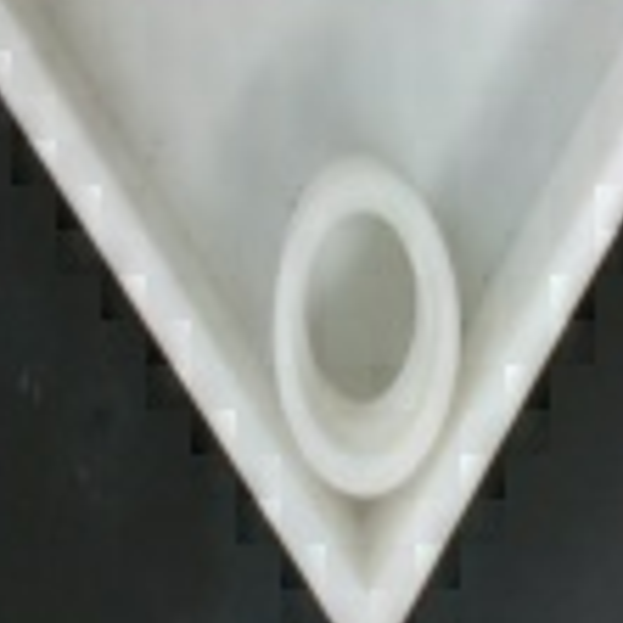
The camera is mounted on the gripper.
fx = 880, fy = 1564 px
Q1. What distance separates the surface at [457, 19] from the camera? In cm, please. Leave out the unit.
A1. 17.3

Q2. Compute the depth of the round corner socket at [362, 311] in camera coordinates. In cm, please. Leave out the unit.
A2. 17.6

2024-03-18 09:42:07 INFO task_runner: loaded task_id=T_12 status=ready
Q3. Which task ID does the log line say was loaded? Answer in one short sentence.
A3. The loaded task ID is T_12.

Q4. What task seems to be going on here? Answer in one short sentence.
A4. It may be an insertion task using the open ring, but no action is clearly visible.

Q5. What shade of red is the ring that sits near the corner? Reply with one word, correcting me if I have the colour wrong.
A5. White

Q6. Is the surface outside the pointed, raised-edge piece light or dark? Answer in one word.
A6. Dark

